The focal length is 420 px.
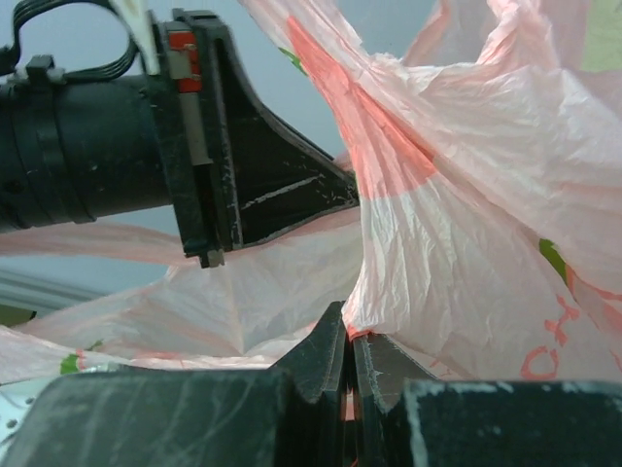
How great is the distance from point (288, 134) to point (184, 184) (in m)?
0.053

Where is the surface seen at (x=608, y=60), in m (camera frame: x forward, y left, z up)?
(0.332, -0.253, 0.147)

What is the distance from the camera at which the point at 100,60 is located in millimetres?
443

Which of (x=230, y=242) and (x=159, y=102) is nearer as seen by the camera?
(x=159, y=102)

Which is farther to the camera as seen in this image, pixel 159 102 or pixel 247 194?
pixel 247 194

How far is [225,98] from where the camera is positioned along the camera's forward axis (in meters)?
0.175

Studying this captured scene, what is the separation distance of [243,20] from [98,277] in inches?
15.94

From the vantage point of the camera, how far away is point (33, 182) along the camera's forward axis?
0.544 feet

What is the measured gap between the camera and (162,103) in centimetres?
15.8

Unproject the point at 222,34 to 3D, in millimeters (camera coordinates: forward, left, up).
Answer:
(159, 32, 73)

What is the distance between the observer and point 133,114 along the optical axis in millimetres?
170

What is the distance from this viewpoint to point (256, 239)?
219 mm

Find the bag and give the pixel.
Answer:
(539, 175)

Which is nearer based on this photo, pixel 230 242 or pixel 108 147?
pixel 108 147

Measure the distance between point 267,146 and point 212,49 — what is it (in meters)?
0.049

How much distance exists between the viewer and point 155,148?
0.173 m

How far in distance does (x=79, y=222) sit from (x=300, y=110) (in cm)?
37.6

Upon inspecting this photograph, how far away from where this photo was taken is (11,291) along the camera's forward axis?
60.6 centimetres
